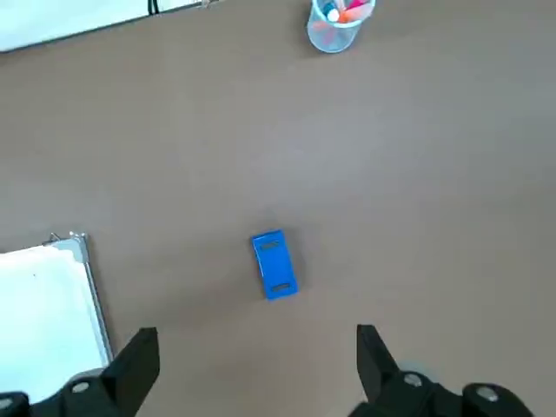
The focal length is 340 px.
forward gap from fingertips along the approach axis to the eraser near <275, 263>	39.4 cm
